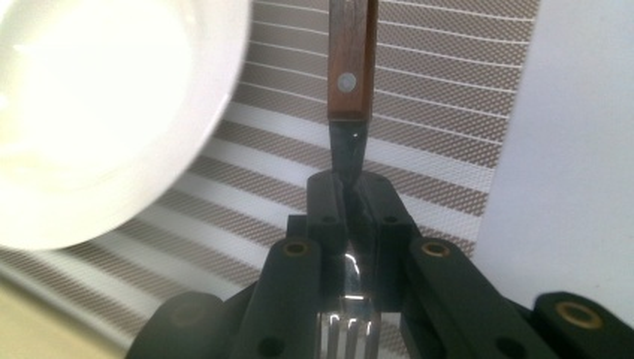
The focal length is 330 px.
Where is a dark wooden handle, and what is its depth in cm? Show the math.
Position in the image: (355, 68)
Edge pixels: (329, 59), (373, 60)
Span in the image = √((373 - 329)² + (60 - 59)²) = 44 px
Real span ≈ 1.1 cm
Depth = focal length · real span / span in the image = 330 · 1.1 / 44 = 8.3 cm
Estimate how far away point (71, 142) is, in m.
0.193
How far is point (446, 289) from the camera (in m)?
0.058
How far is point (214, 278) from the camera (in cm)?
16.4
